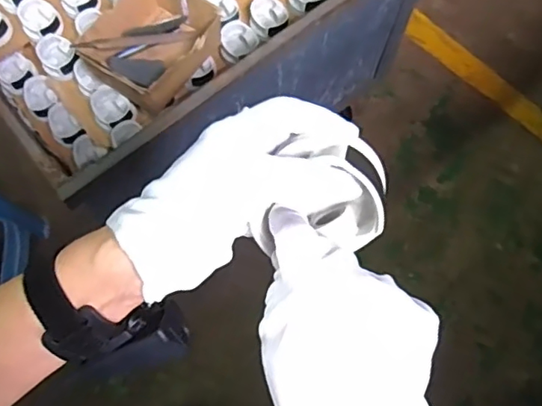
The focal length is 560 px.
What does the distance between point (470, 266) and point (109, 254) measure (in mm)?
1300

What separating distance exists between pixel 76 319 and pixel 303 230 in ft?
0.43

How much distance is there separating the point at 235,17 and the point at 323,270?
871 millimetres

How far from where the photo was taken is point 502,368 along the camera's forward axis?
1317 millimetres

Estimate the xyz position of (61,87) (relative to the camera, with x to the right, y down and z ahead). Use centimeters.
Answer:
(-40.2, -22.2, 105.6)

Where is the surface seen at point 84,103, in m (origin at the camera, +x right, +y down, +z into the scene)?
(-0.358, -0.191, 1.056)

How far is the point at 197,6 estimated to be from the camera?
38.29 inches

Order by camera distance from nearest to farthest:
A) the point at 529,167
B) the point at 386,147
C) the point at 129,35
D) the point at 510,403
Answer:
the point at 129,35
the point at 510,403
the point at 529,167
the point at 386,147

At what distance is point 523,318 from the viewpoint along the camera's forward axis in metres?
1.32

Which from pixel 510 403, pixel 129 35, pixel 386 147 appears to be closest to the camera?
pixel 129 35

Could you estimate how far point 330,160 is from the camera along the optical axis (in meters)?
0.31

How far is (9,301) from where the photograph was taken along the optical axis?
29.6 centimetres

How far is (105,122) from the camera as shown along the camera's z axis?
100.0 cm

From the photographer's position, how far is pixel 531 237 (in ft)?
4.63

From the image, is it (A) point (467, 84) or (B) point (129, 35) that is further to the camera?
(A) point (467, 84)

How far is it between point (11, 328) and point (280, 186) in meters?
0.18

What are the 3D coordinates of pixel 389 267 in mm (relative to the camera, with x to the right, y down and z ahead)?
(316, 174, 1515)

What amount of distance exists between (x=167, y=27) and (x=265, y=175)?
2.437 ft

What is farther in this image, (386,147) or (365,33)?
(386,147)

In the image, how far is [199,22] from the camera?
38.96 inches

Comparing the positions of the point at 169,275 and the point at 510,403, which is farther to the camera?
the point at 510,403

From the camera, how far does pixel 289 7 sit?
3.579ft

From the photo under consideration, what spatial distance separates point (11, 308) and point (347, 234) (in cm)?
19.4
